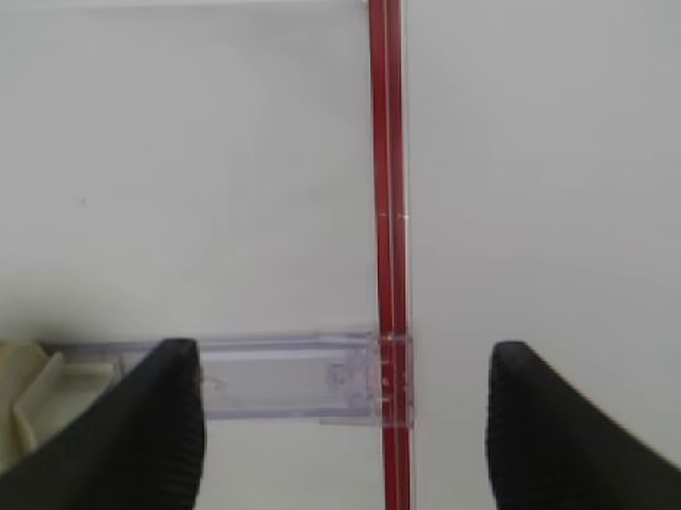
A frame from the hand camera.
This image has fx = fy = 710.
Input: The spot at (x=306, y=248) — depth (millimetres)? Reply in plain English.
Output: 259 mm, roughly.
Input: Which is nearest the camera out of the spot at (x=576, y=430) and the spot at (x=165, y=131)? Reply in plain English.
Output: The spot at (x=576, y=430), by the look of it.
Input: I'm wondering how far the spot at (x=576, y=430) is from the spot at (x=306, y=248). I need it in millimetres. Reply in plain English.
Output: About 178 mm, straight-line.
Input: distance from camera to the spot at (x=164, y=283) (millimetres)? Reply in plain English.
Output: Depth: 266 mm.
